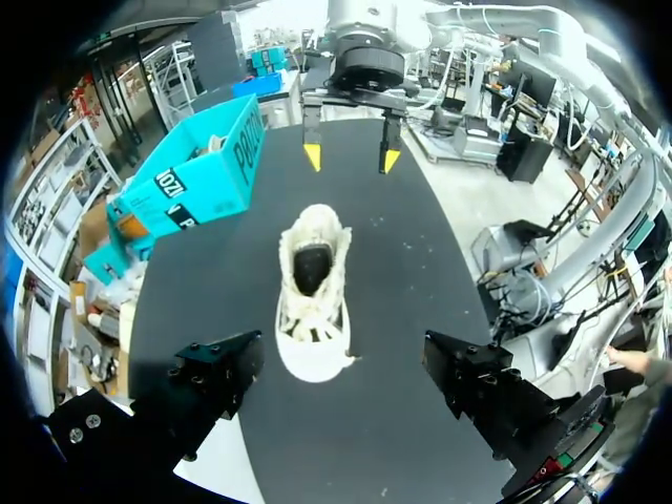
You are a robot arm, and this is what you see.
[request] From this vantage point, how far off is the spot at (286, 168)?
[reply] Approximately 50.6 cm.
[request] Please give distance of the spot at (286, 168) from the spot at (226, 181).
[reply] Approximately 18.5 cm.
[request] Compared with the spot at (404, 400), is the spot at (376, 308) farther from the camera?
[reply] Yes.
